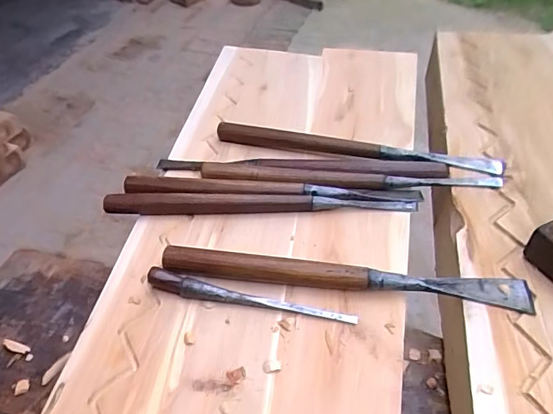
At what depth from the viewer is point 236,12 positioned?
2.164m

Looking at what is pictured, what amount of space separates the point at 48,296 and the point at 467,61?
51.9 centimetres

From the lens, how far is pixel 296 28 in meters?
2.281

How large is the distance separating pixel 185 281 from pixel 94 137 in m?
1.415

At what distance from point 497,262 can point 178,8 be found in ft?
7.383

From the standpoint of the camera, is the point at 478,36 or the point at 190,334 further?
the point at 478,36

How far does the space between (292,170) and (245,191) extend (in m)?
0.048

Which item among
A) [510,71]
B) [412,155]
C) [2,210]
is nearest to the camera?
[412,155]

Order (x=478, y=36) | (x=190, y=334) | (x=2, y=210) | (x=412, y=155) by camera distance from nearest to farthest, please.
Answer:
(x=190, y=334)
(x=412, y=155)
(x=478, y=36)
(x=2, y=210)

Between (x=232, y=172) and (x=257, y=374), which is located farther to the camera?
(x=232, y=172)

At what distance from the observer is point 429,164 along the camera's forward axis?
388mm

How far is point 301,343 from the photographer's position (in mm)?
287

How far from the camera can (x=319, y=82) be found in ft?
1.738

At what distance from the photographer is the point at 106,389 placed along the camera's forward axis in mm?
265

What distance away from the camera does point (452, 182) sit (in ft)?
1.234

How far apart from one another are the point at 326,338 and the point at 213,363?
0.074 metres

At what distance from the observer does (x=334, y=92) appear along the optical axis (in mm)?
525

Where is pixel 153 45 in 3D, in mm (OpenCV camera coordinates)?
(-549, -720, 1975)

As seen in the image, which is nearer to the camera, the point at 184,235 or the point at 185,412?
the point at 185,412

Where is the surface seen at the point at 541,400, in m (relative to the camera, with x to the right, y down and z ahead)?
(0.148, 0.109, 0.248)

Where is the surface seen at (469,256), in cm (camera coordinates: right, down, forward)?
(14.0, 3.6, 32.1)

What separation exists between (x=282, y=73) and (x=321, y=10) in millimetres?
1945

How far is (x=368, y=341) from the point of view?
0.942 ft
